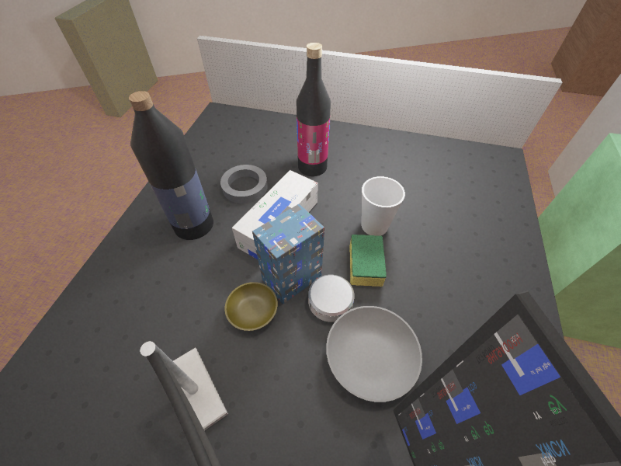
[request] What's the distance between the can at <330, 297> and the sponge at <367, 260>? Roughly is fine.
[reply] 11 cm
[request] What's the distance between the box at <289, 252> and the bottle at <169, 168>? Roughly is fine.
[reply] 26 cm
[request] What's the distance between the spot at <392, 303> and the spot at <205, 222>? Roughly is fine.
[reply] 42 cm
[request] What's the distance between the spot at <430, 430> and the spot at <159, 144>? Roughly is fine.
[reply] 55 cm
[request] What's the distance between the spot at <331, 350> and the spot at <349, 182>? Roughly is fine.
[reply] 43 cm
[request] Does the sponge at <367, 260> lie farther from the camera than the box at <289, 252>?
[reply] yes
